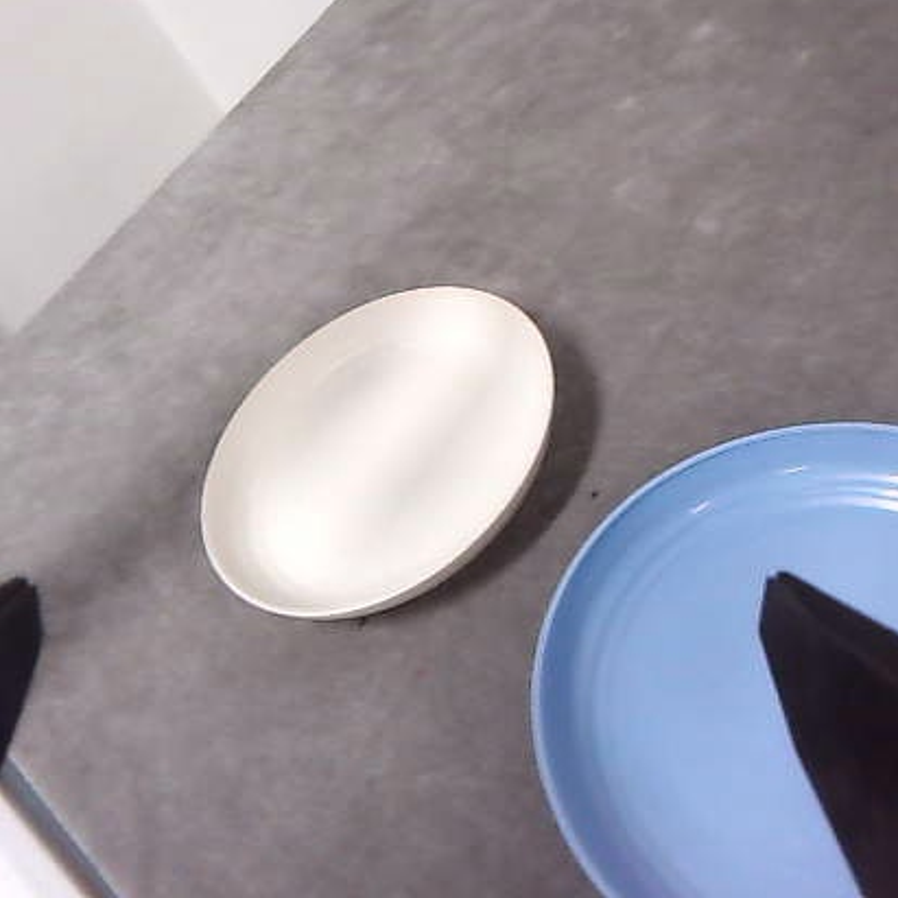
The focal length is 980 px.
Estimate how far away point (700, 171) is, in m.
0.55
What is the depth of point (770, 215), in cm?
49.9
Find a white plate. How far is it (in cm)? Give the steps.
Position in the image: (379, 451)
Endpoints: (239, 596), (523, 312)
Size in the image = √((523 − 239)² + (596 − 312)²) = 402 px
Real size ≈ 19.6 cm
Depth = focal length × real size / size in the image = 980 × 19.6 / 402 = 47.8 cm
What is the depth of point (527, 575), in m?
0.43
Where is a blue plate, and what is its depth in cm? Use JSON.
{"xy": [678, 658], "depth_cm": 36.6}
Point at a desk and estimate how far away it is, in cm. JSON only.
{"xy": [733, 136], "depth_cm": 55.1}
